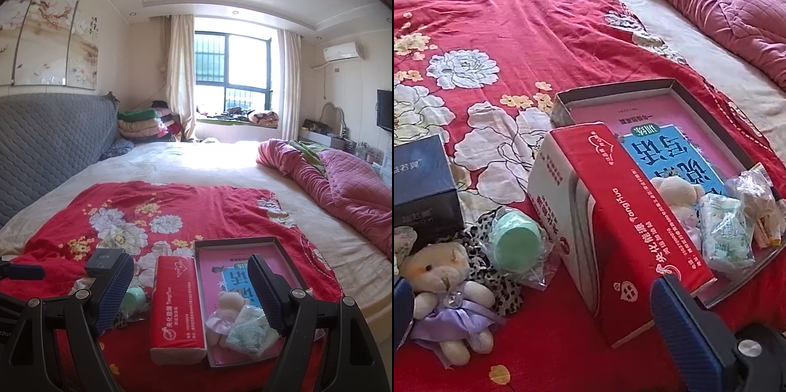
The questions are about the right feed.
> Need depth of the dark box at <413, 186> from the camera. Report lengths in inches. Leave out the unit.
9.8
> Which one is more in the foreground, the spot at pixel <745, 21> or the purple dress at <450, 291>?
purple dress at <450, 291>
> Compare the depth of the spot at pixel <515, 332> and the spot at pixel <717, 219>; which is closer to the camera?
spot at pixel <515, 332>
> How far is the spot at pixel <466, 40> from me, looking through this camera in inches? Leave out the unit.
19.6
> Depth reading at the spot at pixel <535, 1> in inches? Leave out the unit.
24.7
